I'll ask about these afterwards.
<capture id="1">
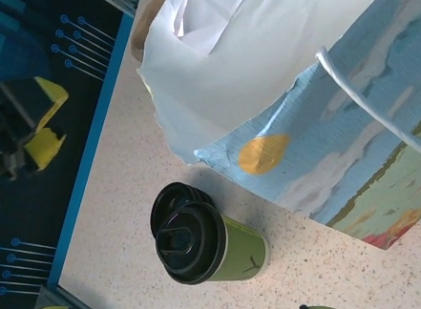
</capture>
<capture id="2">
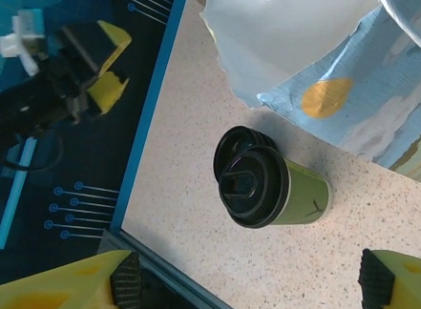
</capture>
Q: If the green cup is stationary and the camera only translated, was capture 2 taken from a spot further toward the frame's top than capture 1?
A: No
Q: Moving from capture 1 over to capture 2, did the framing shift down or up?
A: Down
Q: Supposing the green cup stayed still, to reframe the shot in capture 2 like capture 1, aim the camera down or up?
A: Up
